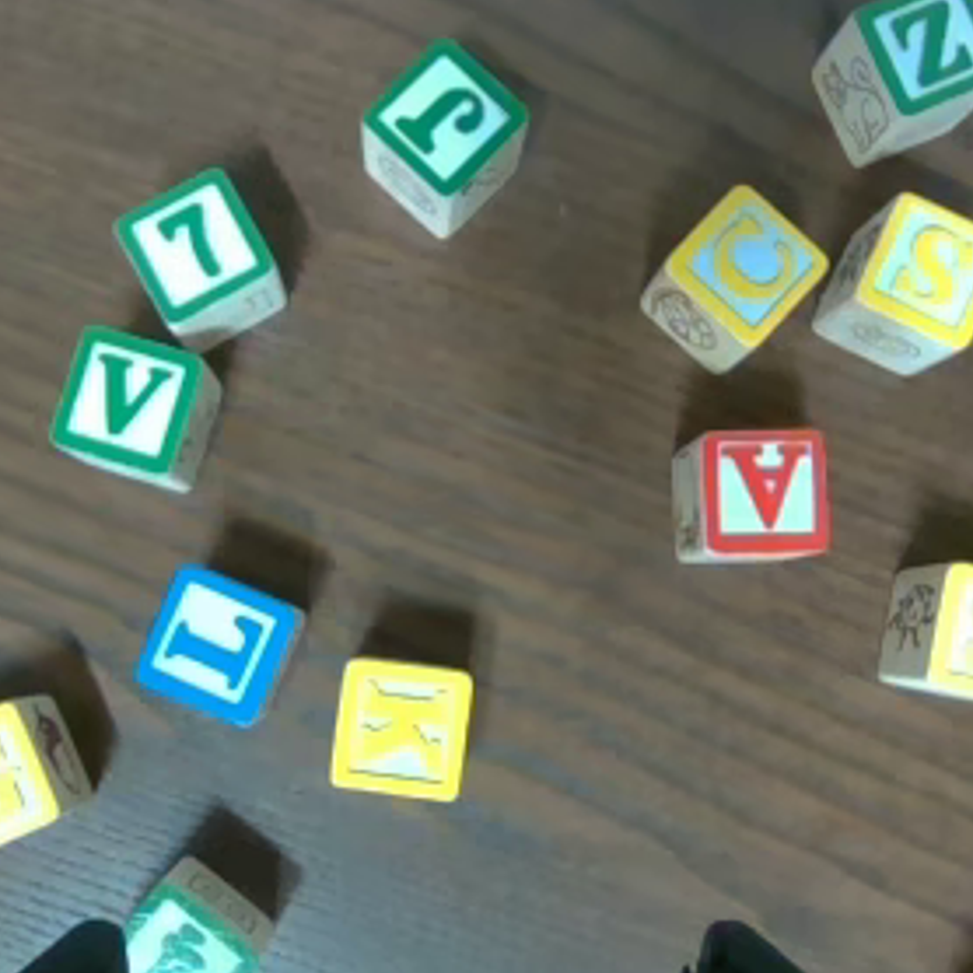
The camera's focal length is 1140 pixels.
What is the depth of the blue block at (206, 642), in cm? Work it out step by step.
True span ≈ 3.1 cm
Endpoints: (158, 621), (280, 674)
Span in the image = sqrt((280 - 158)^2 + (674 - 621)^2) = 133 px
Distance from the camera = focal length * true span / span in the image = 1140 * 3.1 / 133 = 26.6 cm
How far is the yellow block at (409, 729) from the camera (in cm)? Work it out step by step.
True span ≈ 3.0 cm
Endpoints: (337, 720), (465, 737)
Span in the image = sqrt((465 - 337)^2 + (737 - 720)^2) = 129 px
Distance from the camera = focal length * true span / span in the image = 1140 * 3.0 / 129 = 26.5 cm
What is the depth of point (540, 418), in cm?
29.8
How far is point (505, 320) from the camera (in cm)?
29.9
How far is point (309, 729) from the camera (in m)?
0.294
